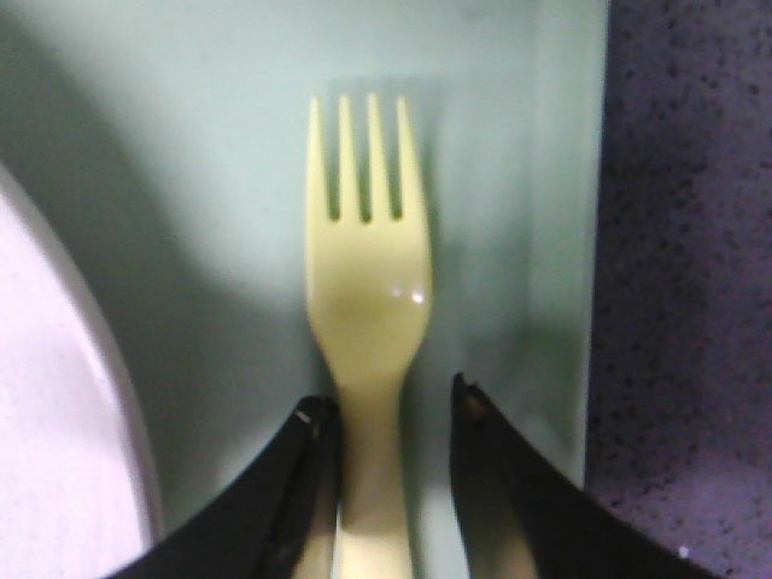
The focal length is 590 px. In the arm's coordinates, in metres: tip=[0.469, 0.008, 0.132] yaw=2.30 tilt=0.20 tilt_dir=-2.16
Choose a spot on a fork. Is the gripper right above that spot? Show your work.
Fork: at (368, 264)
Spot straight below the gripper: (397, 437)
Error right in the picture ≈ -0.006 m
Error up in the picture ≈ 0.034 m
Picture right, in the arm's axes = (cos(yaw), sin(yaw)) = (cos(2.30), sin(2.30)) = (-0.666, 0.746)
Picture up, in the arm's axes = (-sin(yaw), cos(yaw)) = (-0.746, -0.666)
Move = error right * picture right + error up * picture up = -0.006 * (-0.666, 0.746) + 0.034 * (-0.746, -0.666) = (-0.021, -0.027) m
Target = tip + move = (0.469, 0.008) + (-0.021, -0.027) = (0.448, -0.019) m
Length of the move = sqrt((-0.021)^2 + (-0.027)^2) = 0.034 m
Lined up (within 0.02 m)? 0.034 >= 0.02, so no
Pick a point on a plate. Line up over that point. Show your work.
Plate: at (153, 117)
Spot straight below the gripper: (397, 437)
Error right in the picture ≈ -0.047 m
Error up in the picture ≈ 0.063 m
Picture right, in the arm's axes = (cos(yaw), sin(yaw)) = (cos(2.30), sin(2.30)) = (-0.666, 0.746)
Picture up, in the arm's axes = (-sin(yaw), cos(yaw)) = (-0.746, -0.666)
Move = error right * picture right + error up * picture up = -0.047 * (-0.666, 0.746) + 0.063 * (-0.746, -0.666) = (-0.016, -0.077) m
Target = tip + move = (0.469, 0.008) + (-0.016, -0.077) = (0.453, -0.069) m
Length of the move = sqrt((-0.016)^2 + (-0.077)^2) = 0.079 m
Lined up before moving (within 0.02 m)? 0.079 >= 0.02, so no
